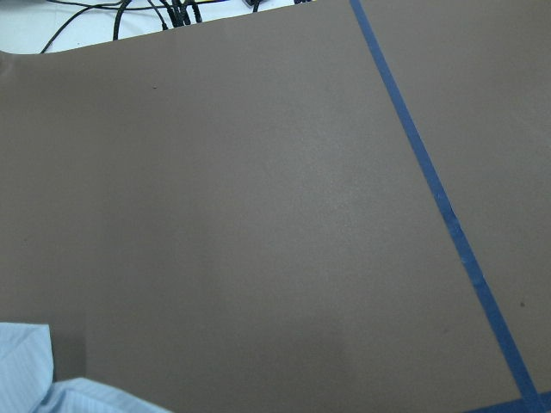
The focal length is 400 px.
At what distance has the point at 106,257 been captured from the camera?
11.98 inches

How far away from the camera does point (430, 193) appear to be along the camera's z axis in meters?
0.309

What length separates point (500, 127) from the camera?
332 mm

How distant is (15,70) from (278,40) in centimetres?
27.0

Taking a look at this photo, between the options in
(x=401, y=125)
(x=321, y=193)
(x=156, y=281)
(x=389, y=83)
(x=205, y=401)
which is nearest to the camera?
(x=205, y=401)

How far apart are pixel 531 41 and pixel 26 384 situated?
504 millimetres

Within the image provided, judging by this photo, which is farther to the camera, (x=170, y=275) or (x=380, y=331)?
(x=170, y=275)

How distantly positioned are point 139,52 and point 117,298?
25.4 centimetres

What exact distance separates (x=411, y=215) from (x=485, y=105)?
0.426 feet

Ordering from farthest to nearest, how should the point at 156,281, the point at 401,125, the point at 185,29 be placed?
the point at 185,29 → the point at 401,125 → the point at 156,281

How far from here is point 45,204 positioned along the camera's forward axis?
1.085 feet

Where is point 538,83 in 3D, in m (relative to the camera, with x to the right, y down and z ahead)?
(0.232, -0.107, 0.350)

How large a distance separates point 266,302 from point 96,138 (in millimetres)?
217

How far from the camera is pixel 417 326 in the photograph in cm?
26.4

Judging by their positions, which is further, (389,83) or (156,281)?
(389,83)

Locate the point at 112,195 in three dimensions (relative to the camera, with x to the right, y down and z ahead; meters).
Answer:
(-0.136, -0.008, 0.330)

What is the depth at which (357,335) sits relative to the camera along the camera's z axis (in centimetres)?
26.4

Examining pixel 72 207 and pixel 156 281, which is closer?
pixel 156 281

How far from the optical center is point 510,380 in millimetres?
245

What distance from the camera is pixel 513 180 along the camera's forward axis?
0.309 m

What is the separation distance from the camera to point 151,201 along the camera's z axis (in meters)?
0.325

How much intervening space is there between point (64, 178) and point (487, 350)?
34.9 cm

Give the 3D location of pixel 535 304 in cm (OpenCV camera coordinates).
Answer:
(17.3, 6.6, 26.5)
